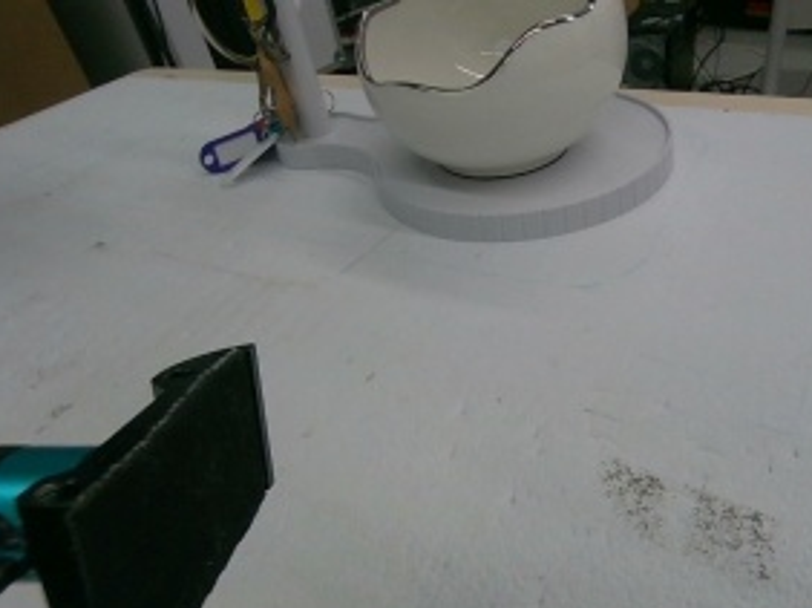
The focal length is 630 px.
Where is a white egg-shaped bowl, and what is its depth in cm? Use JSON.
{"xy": [473, 122], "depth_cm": 27.8}
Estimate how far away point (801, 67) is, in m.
1.991
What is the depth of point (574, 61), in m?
0.271
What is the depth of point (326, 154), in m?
0.391
